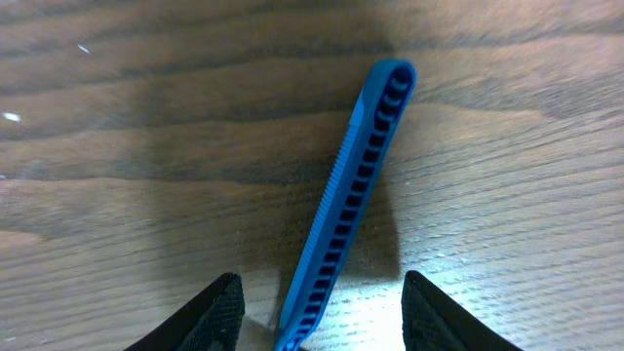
### Is the wood table at (116,127) more distant from the camera than 2 inches?
Yep

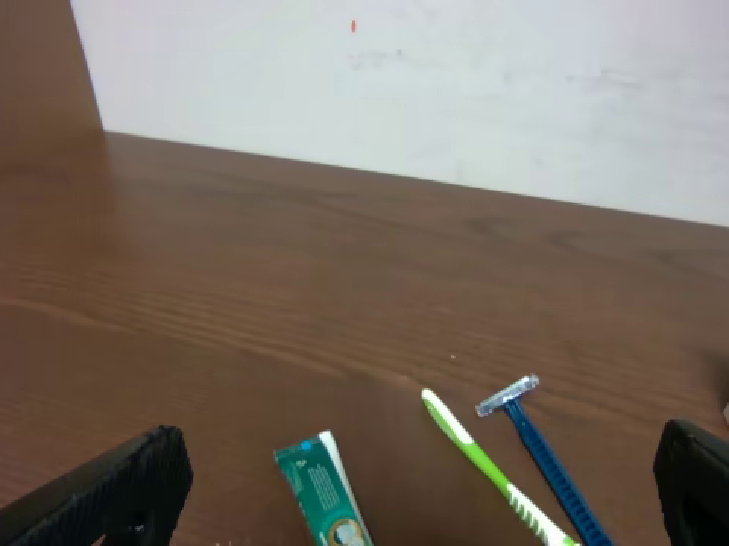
### Is the blue razor at (536,446) more distant from the camera than 6 inches?
Yep

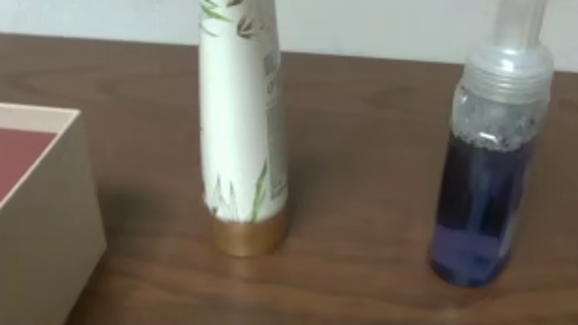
### Is the white tube at (238,60) more distant from the camera than 20 inches?
Nope

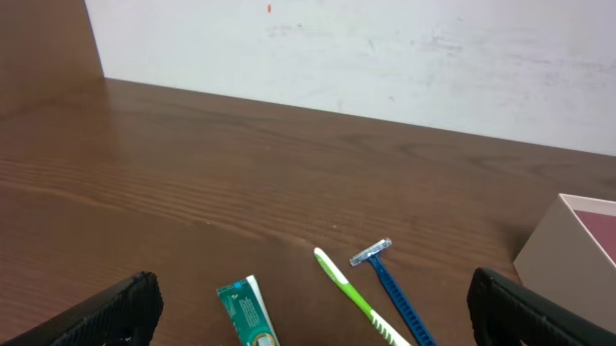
### Is the spot at pixel (18,325) more distant from the camera than 16 inches?
Nope

